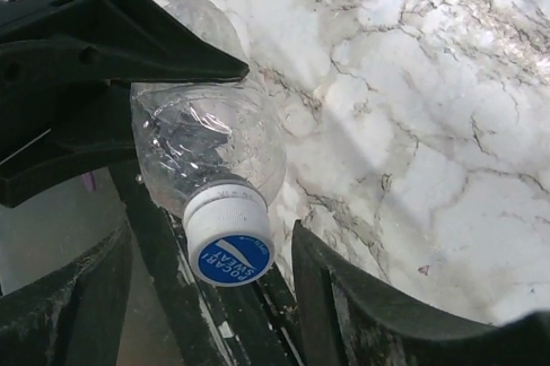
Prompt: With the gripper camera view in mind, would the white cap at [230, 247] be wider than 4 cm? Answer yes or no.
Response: no

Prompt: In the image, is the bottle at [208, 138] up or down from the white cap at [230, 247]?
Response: up

